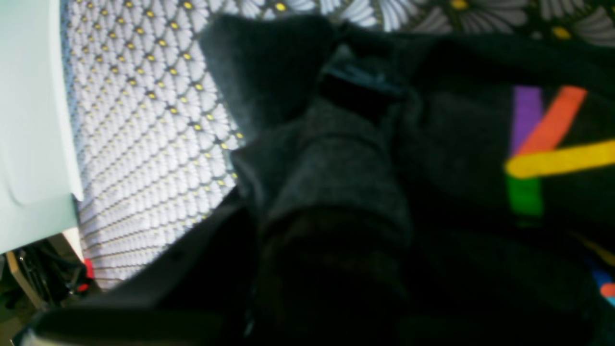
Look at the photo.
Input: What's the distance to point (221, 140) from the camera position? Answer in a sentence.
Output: I'd say 23.6 centimetres.
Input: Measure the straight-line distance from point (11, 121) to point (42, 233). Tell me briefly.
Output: Estimated: 33.3 centimetres.
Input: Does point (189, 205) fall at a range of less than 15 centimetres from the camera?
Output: No
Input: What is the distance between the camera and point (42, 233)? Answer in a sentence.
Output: I'd say 66.9 centimetres.
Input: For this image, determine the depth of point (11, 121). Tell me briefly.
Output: Maybe 49.3 centimetres.
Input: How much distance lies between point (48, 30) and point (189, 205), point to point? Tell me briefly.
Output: Approximately 44.6 centimetres.
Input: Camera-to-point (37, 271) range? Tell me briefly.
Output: 89.0 centimetres from the camera.
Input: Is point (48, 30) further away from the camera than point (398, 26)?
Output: Yes
